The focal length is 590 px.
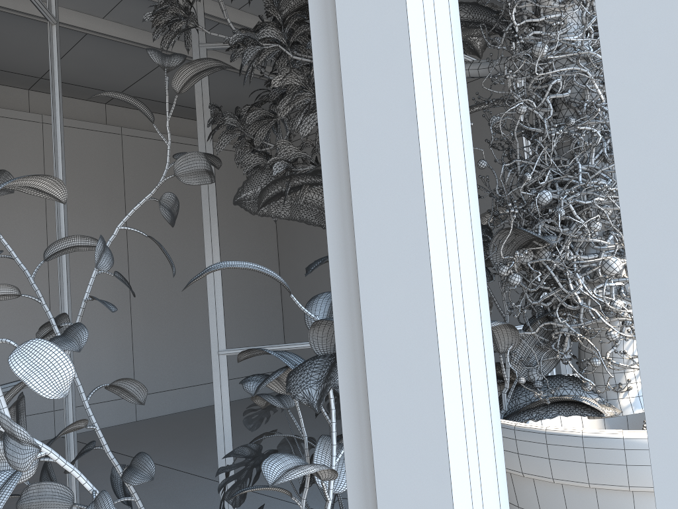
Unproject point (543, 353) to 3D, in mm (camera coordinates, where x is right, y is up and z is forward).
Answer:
(372, -180, 1069)

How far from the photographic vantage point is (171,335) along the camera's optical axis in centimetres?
801

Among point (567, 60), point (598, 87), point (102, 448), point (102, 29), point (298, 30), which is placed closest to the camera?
point (598, 87)

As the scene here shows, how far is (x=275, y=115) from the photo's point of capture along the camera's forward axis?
6.13 feet

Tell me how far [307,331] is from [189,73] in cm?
787

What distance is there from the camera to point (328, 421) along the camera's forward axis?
3.01 feet

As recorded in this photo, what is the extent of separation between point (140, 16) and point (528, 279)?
596cm

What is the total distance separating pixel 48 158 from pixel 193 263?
230 cm

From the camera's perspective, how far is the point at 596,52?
990mm

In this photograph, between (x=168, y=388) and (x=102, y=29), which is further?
(x=168, y=388)

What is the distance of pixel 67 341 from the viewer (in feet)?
3.57

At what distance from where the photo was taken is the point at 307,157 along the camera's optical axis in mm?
1534

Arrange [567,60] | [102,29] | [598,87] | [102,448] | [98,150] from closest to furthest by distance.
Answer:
[598,87] < [567,60] < [102,448] < [102,29] < [98,150]

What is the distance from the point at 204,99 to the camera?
2103 millimetres

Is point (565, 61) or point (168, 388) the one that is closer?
point (565, 61)

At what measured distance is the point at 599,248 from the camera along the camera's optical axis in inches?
38.1

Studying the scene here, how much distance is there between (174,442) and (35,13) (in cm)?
437

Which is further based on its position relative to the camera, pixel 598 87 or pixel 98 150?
pixel 98 150

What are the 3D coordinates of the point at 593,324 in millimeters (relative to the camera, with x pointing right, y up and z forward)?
(439, -121, 1013)

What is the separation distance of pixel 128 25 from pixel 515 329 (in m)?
6.20

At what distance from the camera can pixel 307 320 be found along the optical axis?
38.5 inches

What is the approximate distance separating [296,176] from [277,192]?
3.2 inches

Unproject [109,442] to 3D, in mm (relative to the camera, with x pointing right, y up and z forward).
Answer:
(-2482, -2031, 6353)
